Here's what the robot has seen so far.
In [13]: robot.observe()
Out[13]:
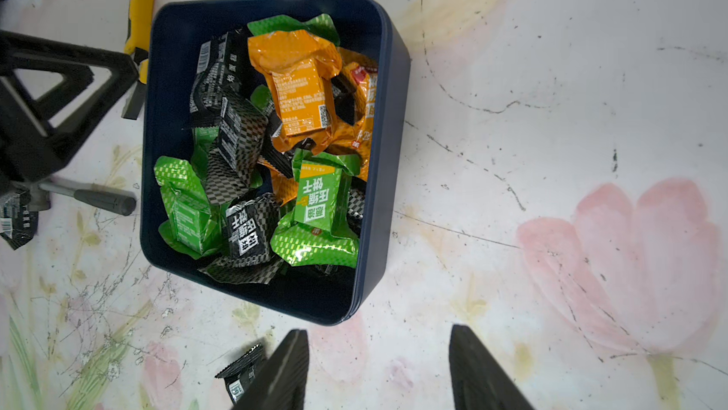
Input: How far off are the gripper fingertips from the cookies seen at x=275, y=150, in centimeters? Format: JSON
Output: {"answer_cm": 16.0}
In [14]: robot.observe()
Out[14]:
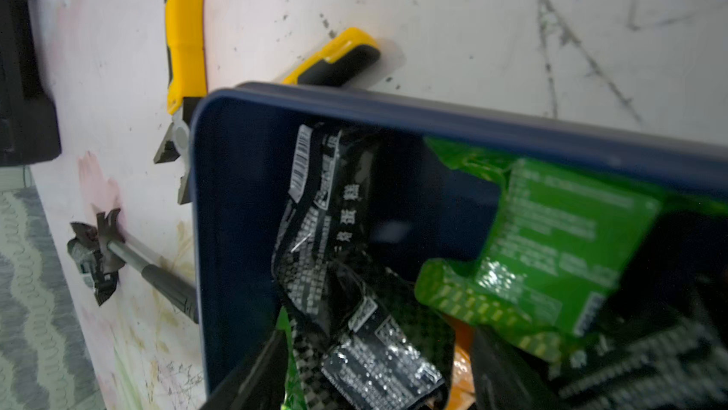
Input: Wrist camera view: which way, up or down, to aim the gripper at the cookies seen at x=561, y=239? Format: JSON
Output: {"answer": "up"}
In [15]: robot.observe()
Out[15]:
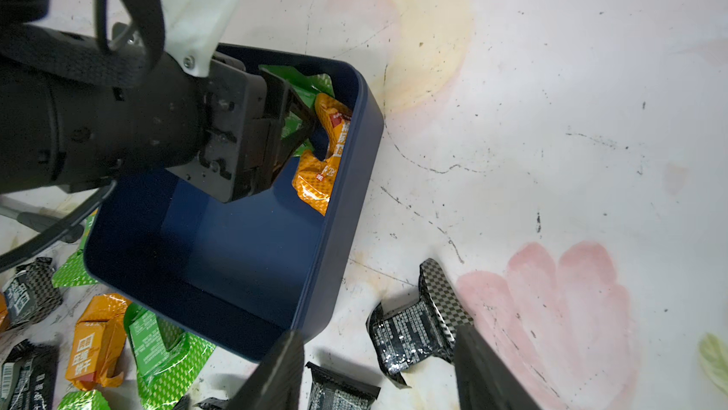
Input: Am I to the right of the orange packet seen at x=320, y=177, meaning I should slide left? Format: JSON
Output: {"answer": true}
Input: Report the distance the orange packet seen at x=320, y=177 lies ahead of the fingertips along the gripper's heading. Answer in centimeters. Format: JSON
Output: {"answer_cm": 12.9}
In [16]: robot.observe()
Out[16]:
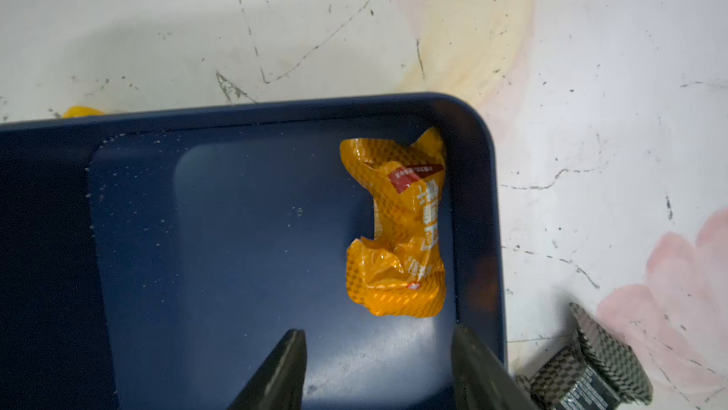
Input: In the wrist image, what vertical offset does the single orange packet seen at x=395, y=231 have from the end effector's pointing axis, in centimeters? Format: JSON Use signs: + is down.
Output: {"down_cm": -0.3}
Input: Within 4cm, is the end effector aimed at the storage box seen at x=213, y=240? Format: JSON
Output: {"answer": false}
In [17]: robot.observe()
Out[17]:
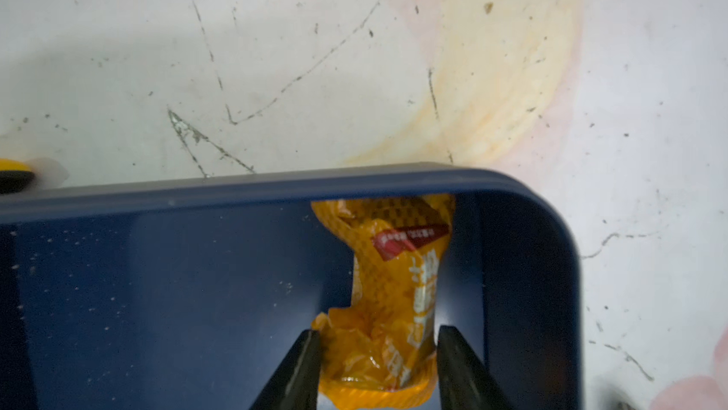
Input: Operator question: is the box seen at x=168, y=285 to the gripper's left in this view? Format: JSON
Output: {"answer": true}
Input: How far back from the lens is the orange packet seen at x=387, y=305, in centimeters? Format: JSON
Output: {"answer_cm": 10.0}
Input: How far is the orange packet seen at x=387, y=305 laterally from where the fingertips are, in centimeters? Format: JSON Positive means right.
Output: {"right_cm": 0.4}
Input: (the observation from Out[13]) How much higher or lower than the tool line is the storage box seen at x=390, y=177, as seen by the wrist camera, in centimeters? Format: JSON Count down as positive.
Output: {"down_cm": -0.1}
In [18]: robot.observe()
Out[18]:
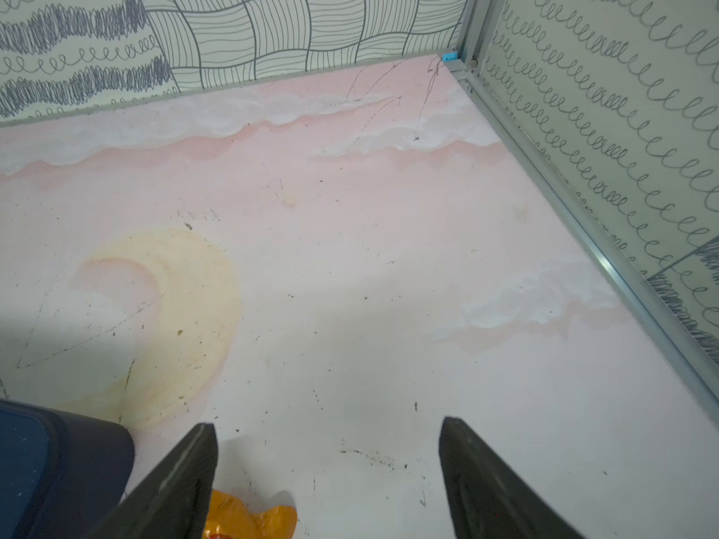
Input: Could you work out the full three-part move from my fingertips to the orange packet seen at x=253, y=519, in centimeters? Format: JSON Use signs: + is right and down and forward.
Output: {"right_cm": -3.8, "down_cm": 9.4, "forward_cm": 2.3}
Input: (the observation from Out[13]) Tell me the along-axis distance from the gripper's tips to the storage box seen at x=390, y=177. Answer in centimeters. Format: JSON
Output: {"answer_cm": 11.6}
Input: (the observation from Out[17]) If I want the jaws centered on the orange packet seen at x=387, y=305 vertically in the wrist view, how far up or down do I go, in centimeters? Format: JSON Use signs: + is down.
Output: {"down_cm": -0.7}
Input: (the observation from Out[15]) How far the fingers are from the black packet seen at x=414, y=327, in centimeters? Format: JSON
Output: {"answer_cm": 10.7}
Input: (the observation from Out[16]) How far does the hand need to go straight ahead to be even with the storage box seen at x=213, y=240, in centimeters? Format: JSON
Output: {"answer_cm": 5.8}
